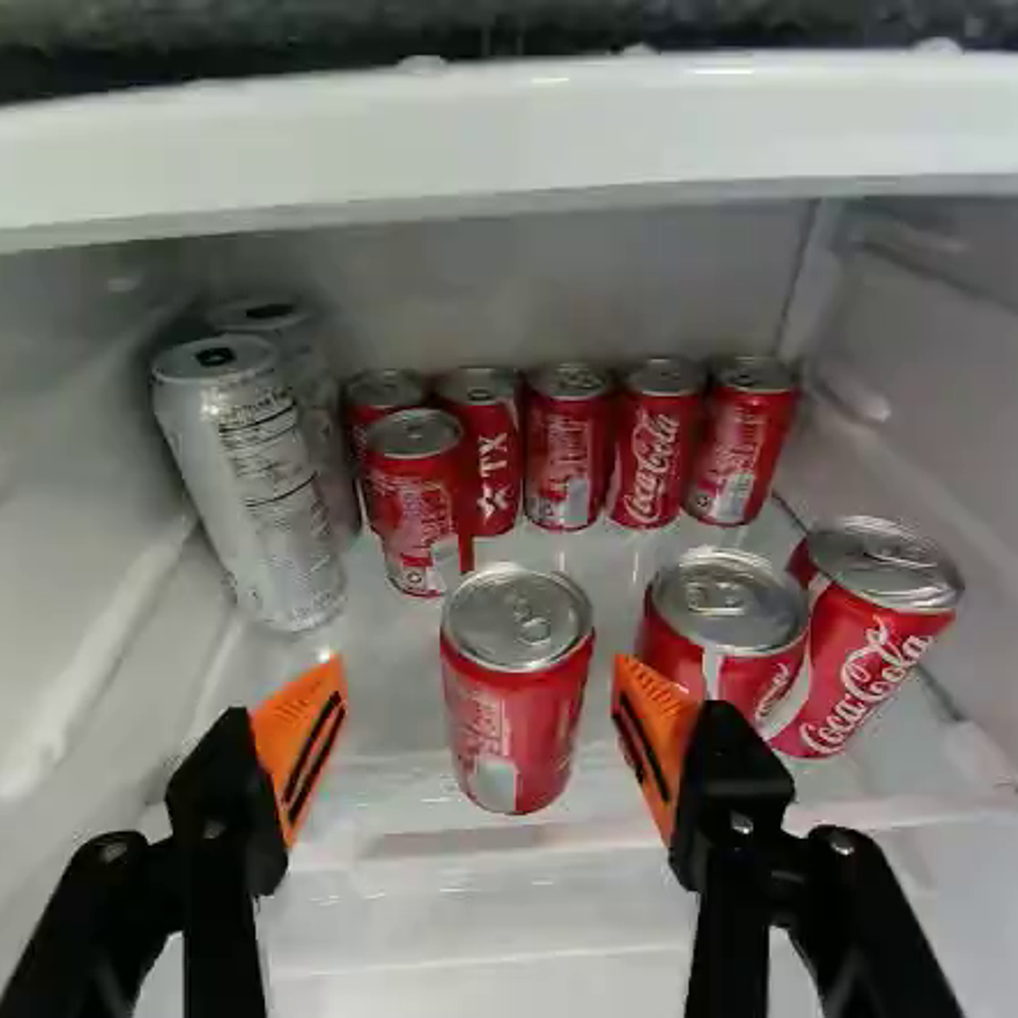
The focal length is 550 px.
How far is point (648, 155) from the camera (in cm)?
8.9
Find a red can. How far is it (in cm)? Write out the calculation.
Location: (517, 643)
Endpoints: (445, 689), (583, 689)
Size in the image = 583 − 445 = 138 px
Actual size ≈ 4.9 cm
Distance = focal length × actual size / size in the image = 550 × 4.9 / 138 = 19.5 cm
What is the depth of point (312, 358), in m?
0.309
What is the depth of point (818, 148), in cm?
8.9
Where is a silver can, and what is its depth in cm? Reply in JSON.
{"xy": [224, 404], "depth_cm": 24.0}
